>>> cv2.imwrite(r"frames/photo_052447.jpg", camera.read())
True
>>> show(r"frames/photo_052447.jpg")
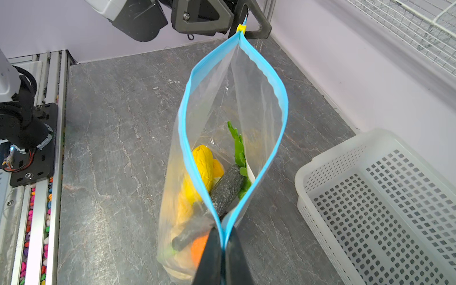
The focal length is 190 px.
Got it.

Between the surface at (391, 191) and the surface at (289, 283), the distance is 11 inches.
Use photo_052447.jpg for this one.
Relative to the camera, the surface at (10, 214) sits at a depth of 14 inches.
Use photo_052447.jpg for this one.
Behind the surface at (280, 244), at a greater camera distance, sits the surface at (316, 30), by 8 inches.
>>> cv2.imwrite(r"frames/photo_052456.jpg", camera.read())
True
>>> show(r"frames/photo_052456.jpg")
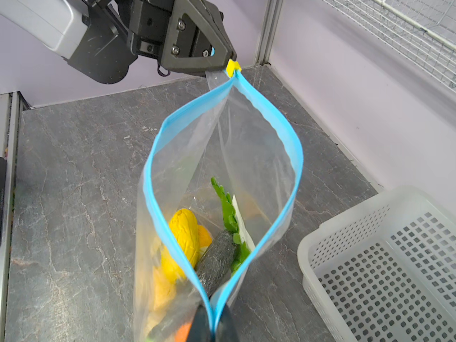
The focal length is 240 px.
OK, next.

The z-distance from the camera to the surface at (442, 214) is 16 inches.
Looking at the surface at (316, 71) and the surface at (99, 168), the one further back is the surface at (316, 71).
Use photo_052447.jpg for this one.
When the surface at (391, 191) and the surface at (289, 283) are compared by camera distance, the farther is the surface at (391, 191).
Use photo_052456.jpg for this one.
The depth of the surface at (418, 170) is 20 inches.
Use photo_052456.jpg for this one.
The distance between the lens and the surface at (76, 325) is 13 inches.
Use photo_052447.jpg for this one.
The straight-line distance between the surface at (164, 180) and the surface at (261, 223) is 8 inches.
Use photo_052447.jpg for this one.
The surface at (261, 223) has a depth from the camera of 16 inches.
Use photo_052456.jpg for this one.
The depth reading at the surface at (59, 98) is 26 inches.
